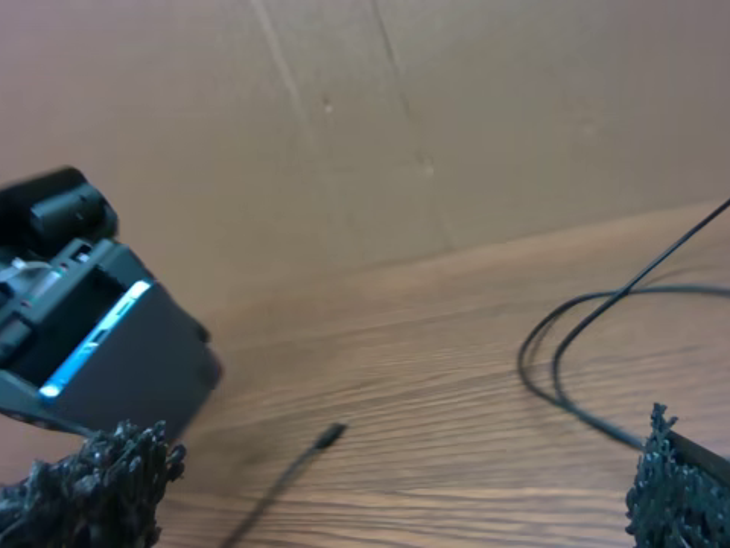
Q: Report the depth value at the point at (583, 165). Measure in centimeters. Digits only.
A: 55.2
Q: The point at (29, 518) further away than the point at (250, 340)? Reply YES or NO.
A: NO
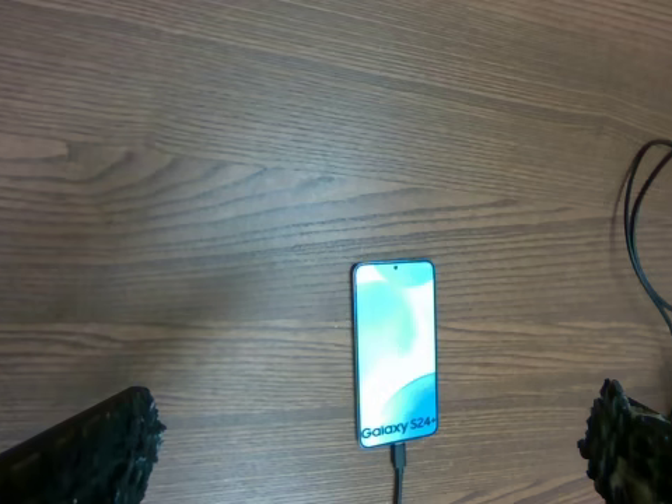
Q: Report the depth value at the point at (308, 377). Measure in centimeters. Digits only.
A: 37.8
